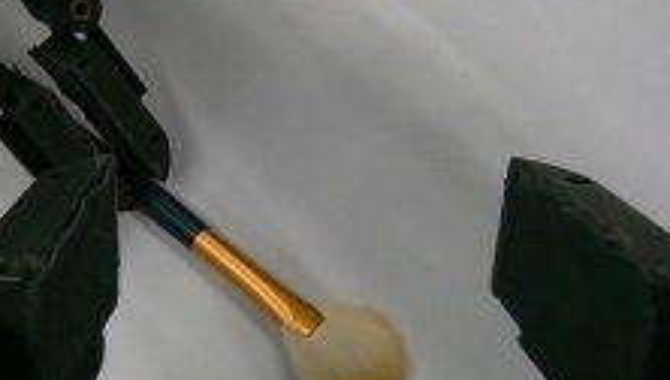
closer to viewer the surface at column 590, row 4 vs the surface at column 342, row 336: The surface at column 342, row 336
lens-to-surface at column 25, row 318 distance: 6.3 centimetres
the surface at column 342, row 336 / the surface at column 381, row 360 distance: 1.0 centimetres
the surface at column 110, row 149 distance to camera: 15.6 centimetres
